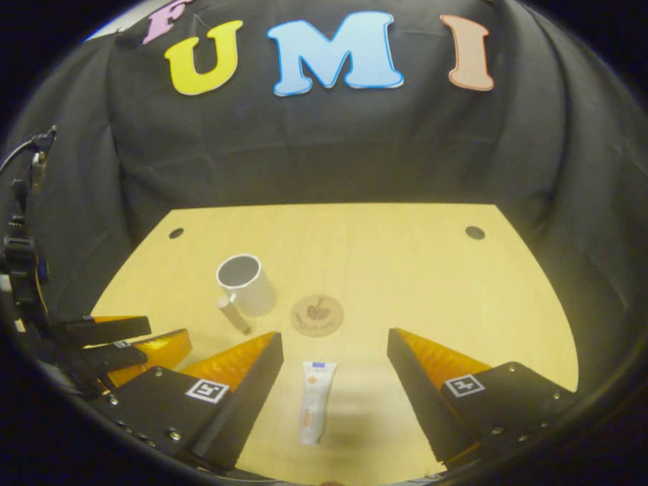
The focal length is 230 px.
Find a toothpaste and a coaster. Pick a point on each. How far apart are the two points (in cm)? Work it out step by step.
Toothpaste: pixel (313, 402), depth ≈ 23.1 cm
Coaster: pixel (317, 315), depth ≈ 35.4 cm
Offset in the image plane ≈ 10.6 cm
Depth offset = 35.4 − 23.1 = 12.3 cm
Distance = √(offset in the image plane² + depth offset²) = √(10.6² + 12.3²) = 16.2 cm
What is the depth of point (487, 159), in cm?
64.1
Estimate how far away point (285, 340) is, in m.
0.320
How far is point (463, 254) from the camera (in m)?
0.465
